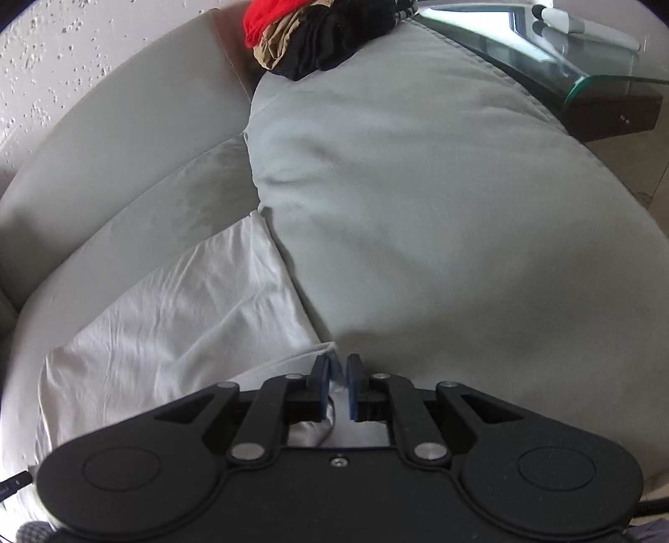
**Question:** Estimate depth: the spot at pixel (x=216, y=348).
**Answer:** It's about 9.4 inches away.

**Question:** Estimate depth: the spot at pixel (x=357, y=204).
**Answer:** It's about 8.2 inches away.

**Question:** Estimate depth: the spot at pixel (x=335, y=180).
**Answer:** It's about 9.0 inches away.

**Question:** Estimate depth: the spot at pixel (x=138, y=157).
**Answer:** It's about 17.4 inches away.

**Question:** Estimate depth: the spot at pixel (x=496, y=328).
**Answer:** It's about 5.4 inches away.

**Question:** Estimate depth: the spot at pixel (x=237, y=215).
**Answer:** It's about 13.7 inches away.

